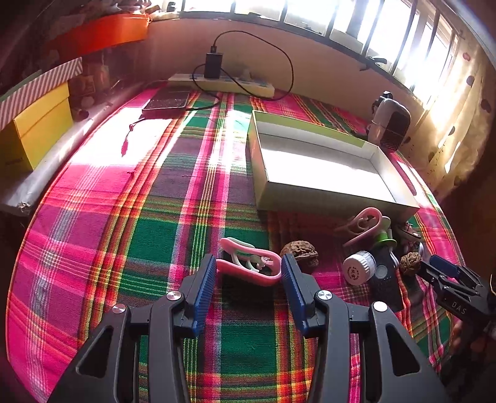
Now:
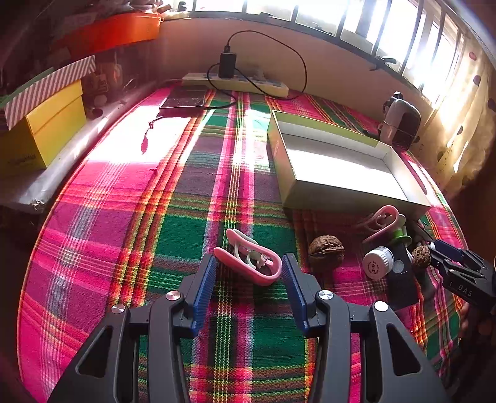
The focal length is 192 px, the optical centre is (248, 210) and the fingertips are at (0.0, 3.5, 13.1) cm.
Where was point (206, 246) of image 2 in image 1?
[176, 249]
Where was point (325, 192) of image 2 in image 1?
[303, 195]
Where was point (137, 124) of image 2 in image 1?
[120, 126]
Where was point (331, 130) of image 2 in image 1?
[315, 130]
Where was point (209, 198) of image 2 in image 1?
[181, 200]
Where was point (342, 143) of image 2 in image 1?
[326, 144]
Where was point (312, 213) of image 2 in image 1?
[288, 216]
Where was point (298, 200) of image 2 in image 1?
[273, 203]
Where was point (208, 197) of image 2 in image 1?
[181, 200]
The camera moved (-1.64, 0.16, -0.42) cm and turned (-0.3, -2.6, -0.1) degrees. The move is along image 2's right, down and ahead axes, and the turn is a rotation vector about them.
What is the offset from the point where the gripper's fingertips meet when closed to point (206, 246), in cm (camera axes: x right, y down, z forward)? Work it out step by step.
Same point in image 1: (176, 249)
Lens distortion: too large to triangulate
Depth by eye ~ 14.5 cm
Right of the camera ~ -3.3 cm
Down from the camera ~ 2.8 cm
Offset = (right, down, depth) - fingertips = (-3.3, 2.8, 14.5) - (0.0, 3.5, 13.1) = (-3.3, -0.7, 1.4) cm
Is that point where the fingertips would close? no
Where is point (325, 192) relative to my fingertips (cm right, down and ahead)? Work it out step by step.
Same point in image 1: (303, 195)
Lens distortion: too large to triangulate
Depth by eye ~ 16.4 cm
Right of the camera ~ 7.1 cm
Down from the camera ~ -1.6 cm
Offset = (right, down, depth) - fingertips = (7.1, -1.6, 16.4) - (0.0, 3.5, 13.1) = (7.1, -5.1, 3.3) cm
Is that point where the fingertips would close? no
